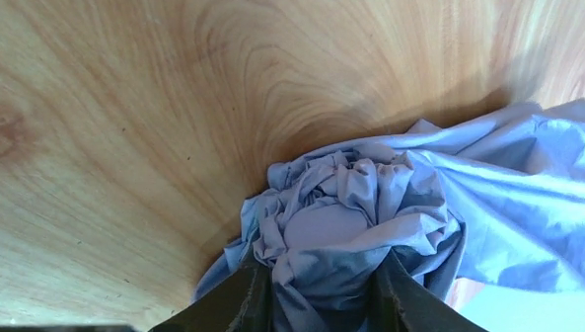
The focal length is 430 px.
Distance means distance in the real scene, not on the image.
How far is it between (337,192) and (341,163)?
0.037 ft

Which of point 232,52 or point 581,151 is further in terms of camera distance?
point 581,151

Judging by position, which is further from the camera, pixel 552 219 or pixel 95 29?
pixel 552 219

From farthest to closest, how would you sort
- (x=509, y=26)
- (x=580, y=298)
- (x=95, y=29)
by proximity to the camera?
(x=580, y=298) > (x=509, y=26) > (x=95, y=29)

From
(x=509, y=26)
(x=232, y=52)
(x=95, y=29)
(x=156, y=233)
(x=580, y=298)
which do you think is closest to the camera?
(x=95, y=29)

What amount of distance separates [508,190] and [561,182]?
0.025 m

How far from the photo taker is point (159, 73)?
0.308ft

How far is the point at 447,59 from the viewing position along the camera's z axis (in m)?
0.159

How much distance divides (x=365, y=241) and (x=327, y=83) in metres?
0.048

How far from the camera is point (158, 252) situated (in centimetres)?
13.1

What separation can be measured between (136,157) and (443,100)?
0.126m

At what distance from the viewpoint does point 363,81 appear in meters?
0.137

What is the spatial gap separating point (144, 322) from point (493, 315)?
779 mm

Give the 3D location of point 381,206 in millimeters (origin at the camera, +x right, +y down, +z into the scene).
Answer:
(28, 13, 132)

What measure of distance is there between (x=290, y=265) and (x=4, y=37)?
0.078 metres

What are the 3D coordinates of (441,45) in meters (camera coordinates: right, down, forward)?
(0.053, -0.043, 0.150)

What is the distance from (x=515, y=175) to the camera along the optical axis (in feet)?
0.552

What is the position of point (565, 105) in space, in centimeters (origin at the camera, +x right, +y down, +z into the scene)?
(13.6, -3.0, 20.3)

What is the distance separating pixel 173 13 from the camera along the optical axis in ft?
0.286

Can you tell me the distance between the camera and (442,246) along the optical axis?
0.144 m

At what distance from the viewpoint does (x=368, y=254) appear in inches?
4.46

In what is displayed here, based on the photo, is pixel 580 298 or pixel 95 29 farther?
pixel 580 298

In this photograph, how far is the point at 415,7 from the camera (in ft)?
0.423
